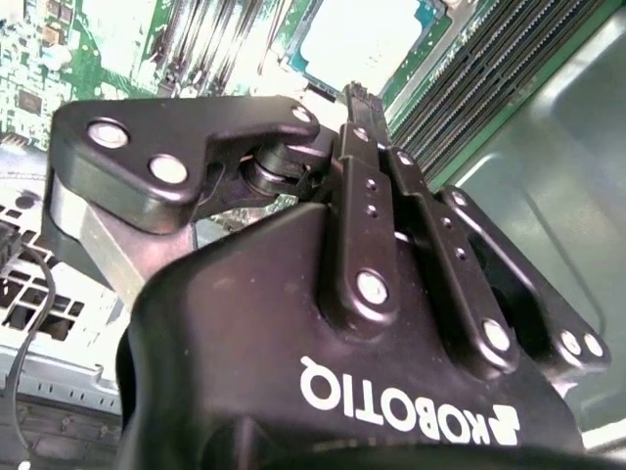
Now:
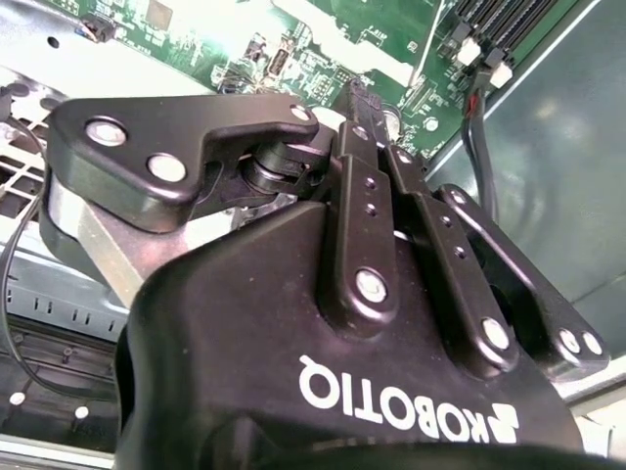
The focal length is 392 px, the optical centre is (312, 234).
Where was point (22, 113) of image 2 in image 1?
[28, 224]
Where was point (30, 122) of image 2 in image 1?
[34, 234]
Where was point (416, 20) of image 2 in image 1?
hidden
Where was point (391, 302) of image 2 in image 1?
on the gripper
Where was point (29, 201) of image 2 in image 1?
[35, 311]
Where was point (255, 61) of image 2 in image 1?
hidden
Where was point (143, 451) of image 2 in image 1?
on the gripper
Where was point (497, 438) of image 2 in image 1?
on the gripper
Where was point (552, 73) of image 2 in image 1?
hidden
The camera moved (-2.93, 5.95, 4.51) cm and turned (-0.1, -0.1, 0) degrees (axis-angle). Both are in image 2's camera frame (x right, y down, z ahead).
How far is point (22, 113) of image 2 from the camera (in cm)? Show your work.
In image 1: (28, 224)
Lens distortion: small
Without the rotation = (28, 224) rotated by (0.1, 0.1, 0) degrees = (29, 223)
Parallax in y = 223 - 113 = 110 px
Pixels from centre = 223 - 234 = -11 px
Depth = (focal length × move down - pixels from centre × move ahead) / parallax = (392 × 5.95 - (-11) × 4.51) / 110 = (2332.4 - (-49.61)) / 110 = 2382.01 / 110 = 21.7 cm
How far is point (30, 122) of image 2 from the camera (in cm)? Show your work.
In image 1: (34, 234)
Lens distortion: small
Without the rotation = (34, 234) rotated by (0.1, 0.1, 0) degrees = (35, 233)
Parallax in y = 233 - 122 = 111 px
Pixels from centre = 233 - 234 = -1 px
Depth = (focal length × move down - pixels from centre × move ahead) / parallax = (392 × 5.95 - (-1) × 4.51) / 111 = (2332.4 - (-4.51)) / 111 = 2336.91 / 111 = 21.1 cm
